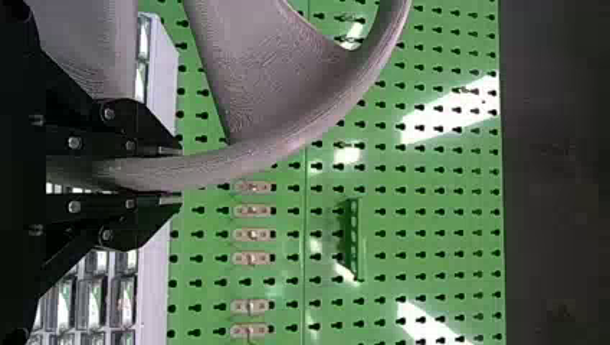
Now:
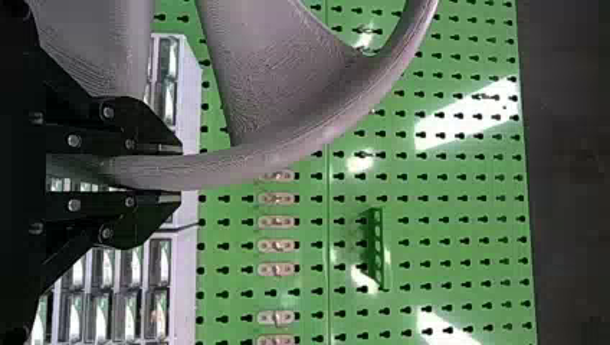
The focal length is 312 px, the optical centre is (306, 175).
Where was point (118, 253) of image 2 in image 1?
hidden
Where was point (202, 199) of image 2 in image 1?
hidden
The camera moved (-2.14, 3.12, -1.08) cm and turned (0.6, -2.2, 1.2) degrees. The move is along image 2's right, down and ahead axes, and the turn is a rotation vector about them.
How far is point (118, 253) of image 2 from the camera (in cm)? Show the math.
Match in image 1: hidden, so can't triangulate
Estimated depth ≈ 46.0 cm
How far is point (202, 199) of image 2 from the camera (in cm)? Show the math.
Match in image 1: hidden, so can't triangulate
Estimated depth ≈ 64.1 cm
